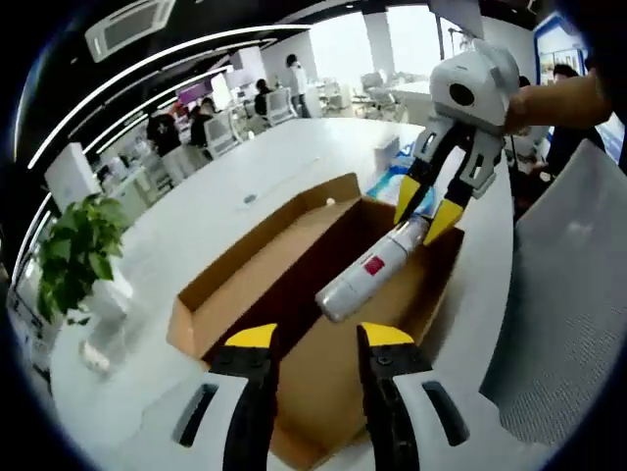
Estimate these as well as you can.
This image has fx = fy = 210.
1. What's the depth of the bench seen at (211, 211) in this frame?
It's roughly 55.7 cm from the lens.
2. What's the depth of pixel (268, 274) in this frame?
It's roughly 24.6 cm from the lens.
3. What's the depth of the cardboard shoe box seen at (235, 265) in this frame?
It's roughly 33.2 cm from the lens.
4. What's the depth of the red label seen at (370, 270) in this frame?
It's roughly 16.1 cm from the lens.
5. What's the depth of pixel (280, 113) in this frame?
It's roughly 273.8 cm from the lens.
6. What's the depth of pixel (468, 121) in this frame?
It's roughly 13.6 cm from the lens.
